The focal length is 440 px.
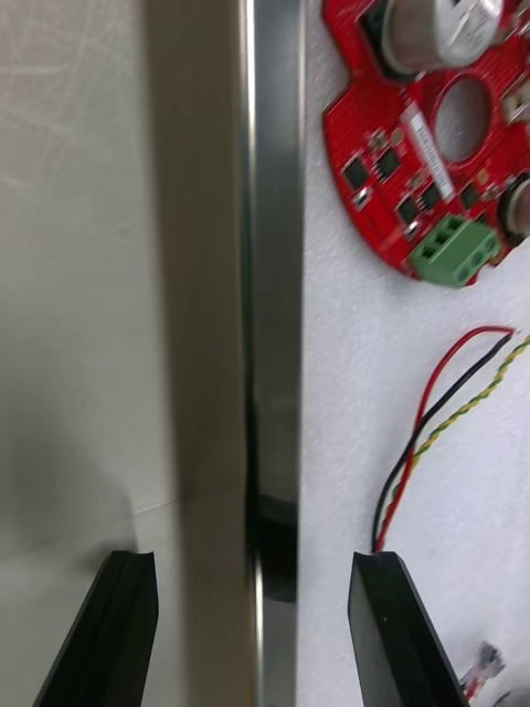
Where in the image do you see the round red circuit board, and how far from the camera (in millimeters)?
(443, 134), 120 millimeters

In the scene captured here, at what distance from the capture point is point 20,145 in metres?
0.075

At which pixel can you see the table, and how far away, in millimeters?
[77,222], 83 millimeters

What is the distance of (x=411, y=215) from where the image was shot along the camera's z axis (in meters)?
0.121

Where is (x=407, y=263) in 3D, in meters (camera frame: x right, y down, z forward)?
(0.044, -0.026, 0.124)

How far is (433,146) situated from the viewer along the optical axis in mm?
118

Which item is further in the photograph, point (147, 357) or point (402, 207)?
point (402, 207)

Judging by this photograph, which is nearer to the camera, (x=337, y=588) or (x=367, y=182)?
(x=367, y=182)

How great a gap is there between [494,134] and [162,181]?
0.101 meters

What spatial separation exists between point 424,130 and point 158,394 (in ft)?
0.319

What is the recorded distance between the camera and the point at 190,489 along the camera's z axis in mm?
110

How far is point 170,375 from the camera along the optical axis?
10.0 centimetres

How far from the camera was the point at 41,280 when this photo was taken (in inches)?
3.25

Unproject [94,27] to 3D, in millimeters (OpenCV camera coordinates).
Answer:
(-28, -58, 76)

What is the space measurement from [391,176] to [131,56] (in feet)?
0.225

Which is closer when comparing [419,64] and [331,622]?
[419,64]

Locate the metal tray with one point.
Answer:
[275, 222]

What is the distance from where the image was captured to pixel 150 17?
79mm

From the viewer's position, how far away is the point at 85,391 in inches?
3.62
